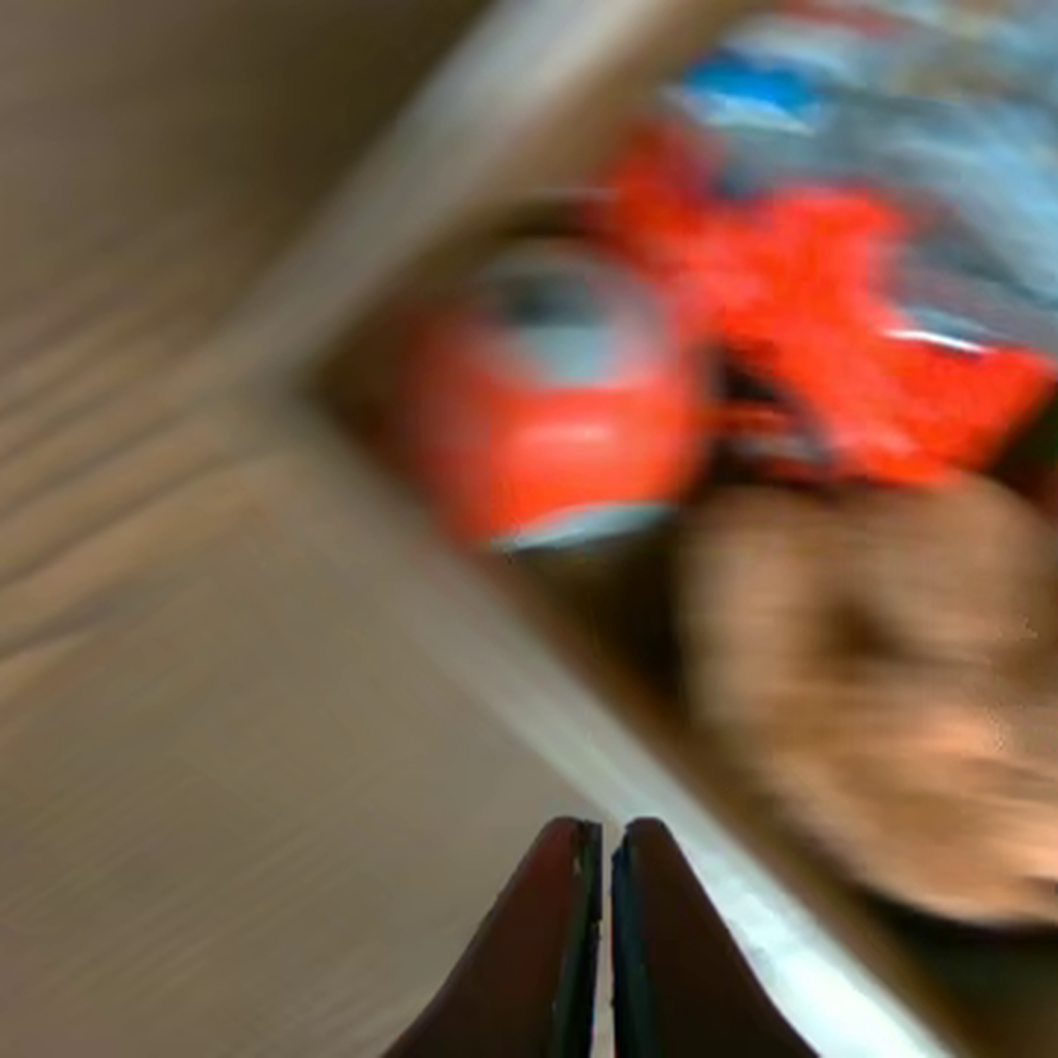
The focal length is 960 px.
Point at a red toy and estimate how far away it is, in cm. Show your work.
Location: (894, 398)
Opposite edges: (634, 145), (960, 471)
Apparent size = sqrt((960 - 634)^2 + (471 - 145)^2) = 461 px
Real size ≈ 8.7 cm
Depth = focal length * real size / apparent size = 960 * 8.7 / 461 = 18.1 cm
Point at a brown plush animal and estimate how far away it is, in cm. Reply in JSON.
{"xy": [1027, 730], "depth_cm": 15.6}
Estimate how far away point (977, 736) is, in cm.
15.8
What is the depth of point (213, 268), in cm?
24.6
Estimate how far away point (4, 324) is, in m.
0.251
